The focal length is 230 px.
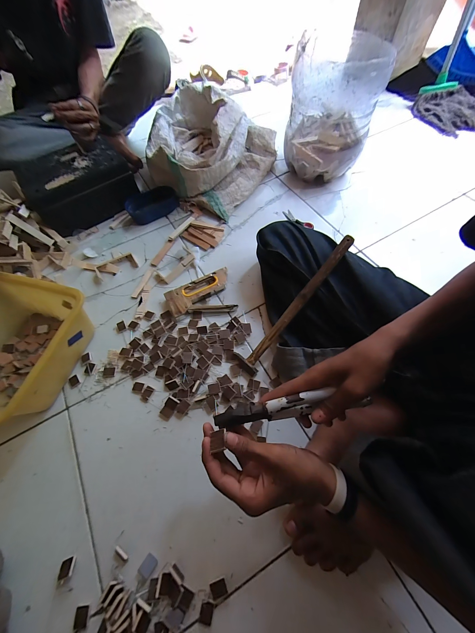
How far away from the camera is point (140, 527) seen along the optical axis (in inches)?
15.23

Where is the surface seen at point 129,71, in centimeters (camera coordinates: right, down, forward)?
(-30.8, -70.0, 66.6)

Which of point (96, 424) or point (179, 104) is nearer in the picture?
point (96, 424)

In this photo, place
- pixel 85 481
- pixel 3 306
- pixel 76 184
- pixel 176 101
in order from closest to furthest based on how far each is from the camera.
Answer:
1. pixel 85 481
2. pixel 3 306
3. pixel 76 184
4. pixel 176 101

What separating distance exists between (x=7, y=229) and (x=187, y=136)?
2.139 ft

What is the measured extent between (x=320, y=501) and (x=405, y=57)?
1.639 meters

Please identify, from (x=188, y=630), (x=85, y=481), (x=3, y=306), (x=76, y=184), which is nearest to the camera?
(x=188, y=630)

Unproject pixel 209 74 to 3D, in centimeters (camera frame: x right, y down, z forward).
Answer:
(-15.5, -133.6, 128.8)

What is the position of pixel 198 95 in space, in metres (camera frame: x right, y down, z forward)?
(-0.134, -0.771, 0.812)

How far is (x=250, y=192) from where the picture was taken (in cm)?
75.2

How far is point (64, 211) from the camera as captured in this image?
0.662m

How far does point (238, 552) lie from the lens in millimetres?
366

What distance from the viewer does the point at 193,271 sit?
2.118 ft

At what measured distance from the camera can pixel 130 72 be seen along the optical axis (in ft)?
2.194

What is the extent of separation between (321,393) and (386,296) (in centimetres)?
22.9

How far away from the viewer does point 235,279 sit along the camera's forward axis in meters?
0.620

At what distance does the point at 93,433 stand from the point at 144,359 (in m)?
0.167

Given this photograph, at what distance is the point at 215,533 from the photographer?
377mm

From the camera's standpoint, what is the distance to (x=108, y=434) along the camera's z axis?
457 millimetres

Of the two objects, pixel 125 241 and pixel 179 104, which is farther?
pixel 179 104

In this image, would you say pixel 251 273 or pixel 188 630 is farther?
pixel 251 273

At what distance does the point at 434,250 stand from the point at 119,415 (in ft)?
2.779

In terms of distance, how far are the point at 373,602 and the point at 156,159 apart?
102.8 cm
